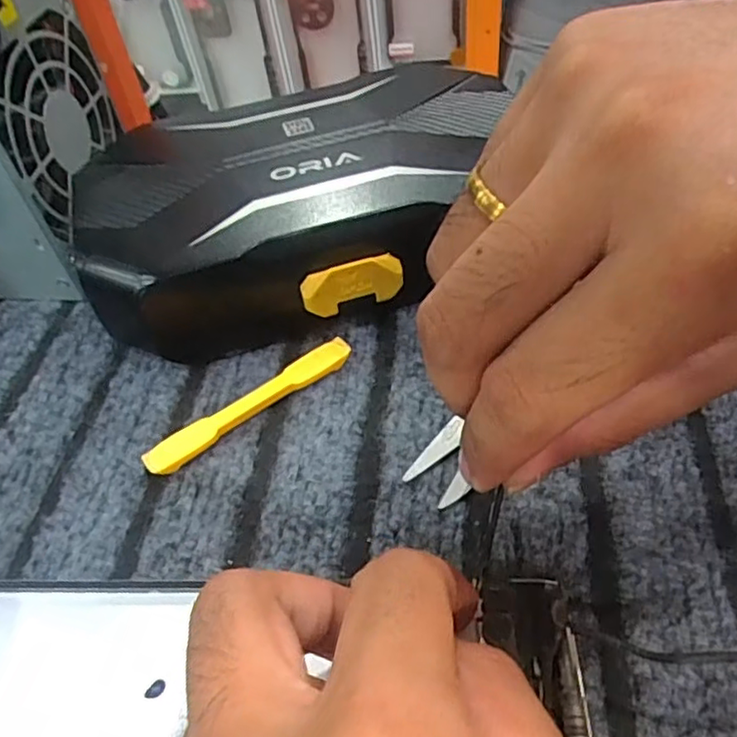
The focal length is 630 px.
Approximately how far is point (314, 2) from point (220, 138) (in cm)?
52.0

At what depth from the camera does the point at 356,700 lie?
0.303ft

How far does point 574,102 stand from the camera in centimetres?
12.1

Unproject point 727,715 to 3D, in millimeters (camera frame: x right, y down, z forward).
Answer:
(87, 85, 154)

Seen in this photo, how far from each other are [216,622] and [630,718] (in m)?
0.107

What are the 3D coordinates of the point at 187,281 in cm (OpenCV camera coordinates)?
(-6.8, -3.3, 23.7)

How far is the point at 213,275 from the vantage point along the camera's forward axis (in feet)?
0.781

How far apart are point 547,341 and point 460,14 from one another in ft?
2.200

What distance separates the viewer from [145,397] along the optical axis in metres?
0.237

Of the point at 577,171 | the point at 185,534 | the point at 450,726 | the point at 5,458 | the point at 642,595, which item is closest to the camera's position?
the point at 450,726

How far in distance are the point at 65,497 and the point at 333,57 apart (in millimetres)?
655

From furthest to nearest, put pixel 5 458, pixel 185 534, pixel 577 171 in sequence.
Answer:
pixel 5 458
pixel 185 534
pixel 577 171

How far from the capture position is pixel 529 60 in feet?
2.206

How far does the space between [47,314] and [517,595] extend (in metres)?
0.220

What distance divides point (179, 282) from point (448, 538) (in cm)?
13.4

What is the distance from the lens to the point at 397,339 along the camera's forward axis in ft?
0.799

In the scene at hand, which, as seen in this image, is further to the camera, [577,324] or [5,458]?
[5,458]

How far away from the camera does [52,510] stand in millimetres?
208

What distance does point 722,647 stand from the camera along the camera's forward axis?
0.164m

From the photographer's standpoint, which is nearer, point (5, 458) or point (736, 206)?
point (736, 206)

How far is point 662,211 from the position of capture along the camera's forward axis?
104 millimetres

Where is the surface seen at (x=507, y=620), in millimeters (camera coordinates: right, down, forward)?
(37, 67, 169)

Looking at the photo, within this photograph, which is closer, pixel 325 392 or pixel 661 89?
pixel 661 89
